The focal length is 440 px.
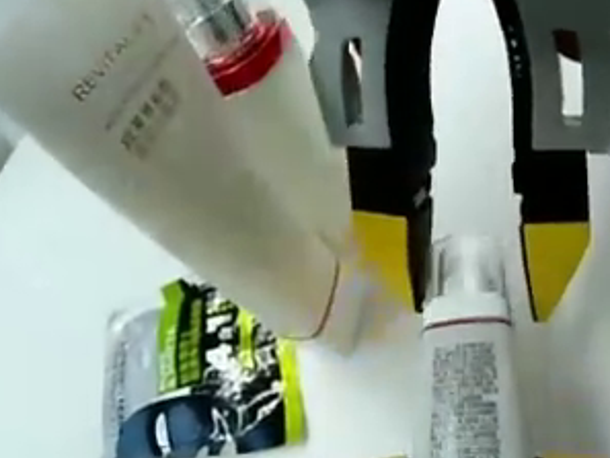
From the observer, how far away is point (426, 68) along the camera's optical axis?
12.2 centimetres

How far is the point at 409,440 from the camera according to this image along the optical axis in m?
0.163

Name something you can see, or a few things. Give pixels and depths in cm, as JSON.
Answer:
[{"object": "red collar", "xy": [245, 62], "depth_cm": 13.6}, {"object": "cream tube", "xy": [179, 107], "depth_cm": 11.3}, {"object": "slim bottle", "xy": [471, 456], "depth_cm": 8.6}, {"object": "sachet", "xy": [200, 376], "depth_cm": 23.1}]

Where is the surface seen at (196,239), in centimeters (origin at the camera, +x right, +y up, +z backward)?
(-3.2, -0.2, -12.4)

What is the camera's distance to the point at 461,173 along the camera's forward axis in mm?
231

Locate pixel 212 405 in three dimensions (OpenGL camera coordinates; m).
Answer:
(-0.055, -0.090, -0.217)

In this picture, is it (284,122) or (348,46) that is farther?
(284,122)

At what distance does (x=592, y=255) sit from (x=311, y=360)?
0.145 meters

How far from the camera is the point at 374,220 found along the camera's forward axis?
14.1 cm

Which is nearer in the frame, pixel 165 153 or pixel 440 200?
pixel 165 153

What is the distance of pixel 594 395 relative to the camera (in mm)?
136

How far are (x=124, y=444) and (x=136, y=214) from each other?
19.5 cm

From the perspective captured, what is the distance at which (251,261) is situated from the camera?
140mm

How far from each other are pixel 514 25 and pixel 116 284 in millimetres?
321

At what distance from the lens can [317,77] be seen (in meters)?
0.128

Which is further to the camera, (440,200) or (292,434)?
(440,200)

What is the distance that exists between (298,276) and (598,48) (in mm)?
120

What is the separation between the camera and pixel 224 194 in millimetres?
127
